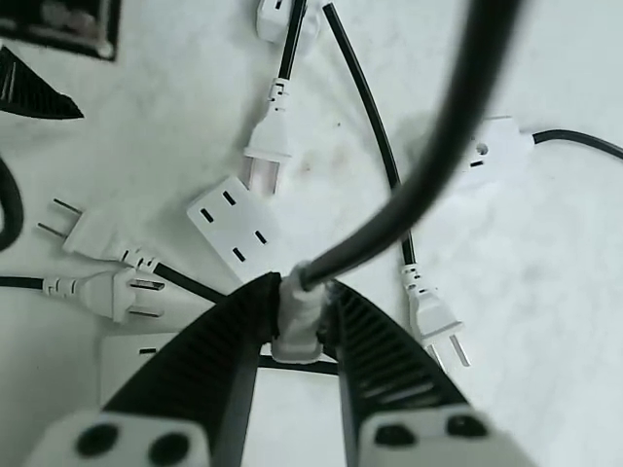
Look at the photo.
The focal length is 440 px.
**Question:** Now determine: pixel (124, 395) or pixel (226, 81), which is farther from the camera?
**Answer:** pixel (226, 81)

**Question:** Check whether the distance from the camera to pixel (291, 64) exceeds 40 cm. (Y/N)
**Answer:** N

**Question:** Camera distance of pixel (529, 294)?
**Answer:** ~22.1 cm

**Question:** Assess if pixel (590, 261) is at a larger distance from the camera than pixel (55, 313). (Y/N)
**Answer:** Y

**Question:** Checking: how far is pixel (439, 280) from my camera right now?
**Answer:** ~21.7 cm

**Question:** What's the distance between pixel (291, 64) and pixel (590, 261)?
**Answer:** ~18.0 cm

